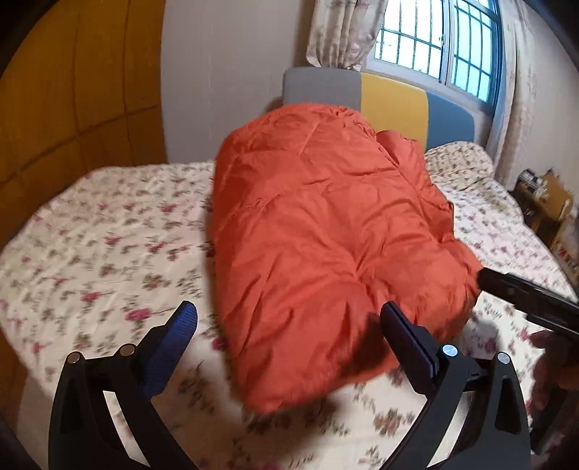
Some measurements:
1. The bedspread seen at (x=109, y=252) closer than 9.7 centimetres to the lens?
no
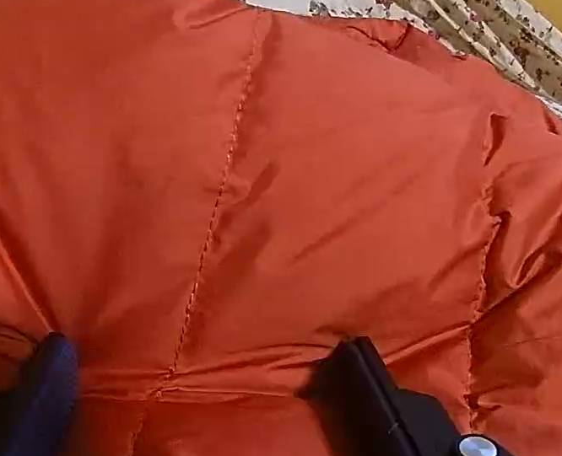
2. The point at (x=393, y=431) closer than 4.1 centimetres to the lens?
no
